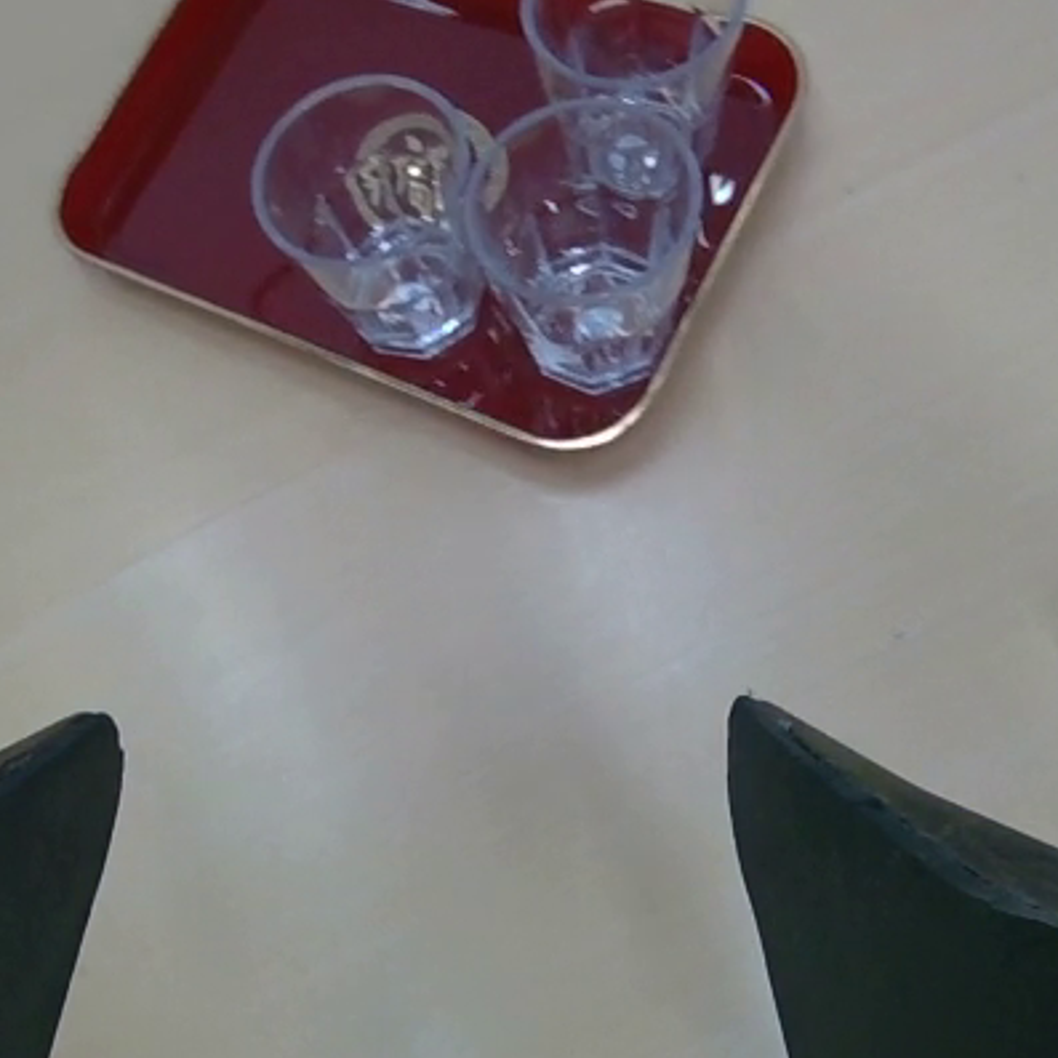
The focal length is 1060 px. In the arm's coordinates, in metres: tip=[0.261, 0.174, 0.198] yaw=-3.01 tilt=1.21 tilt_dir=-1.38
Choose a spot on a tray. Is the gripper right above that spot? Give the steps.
Tray: pixel (174, 163)
Where the gripper would land: (540, 849)
Gap right in the image ≈ -0.128 m
Gap up in the image ≈ 0.257 m
Image right, in the arm's axes = (cos(yaw), sin(yaw)) = (cos(-3.01), sin(-3.01)) = (-0.991, -0.131)
Image up, in the arm's axes = (-sin(yaw), cos(yaw)) = (0.131, -0.991)
Move = gap right × image right + gap up × image up = -0.128 × (-0.991, -0.131) + 0.257 × (0.131, -0.991) = (0.161, -0.238) m
Target = tip + move = (0.261, 0.174) + (0.161, -0.238) = (0.422, -0.064) m
Distance to move = √(0.161² + (-0.238)²) = 0.287 m
Lined up (within 0.02 m)? 0.287 ≥ 0.02, so no
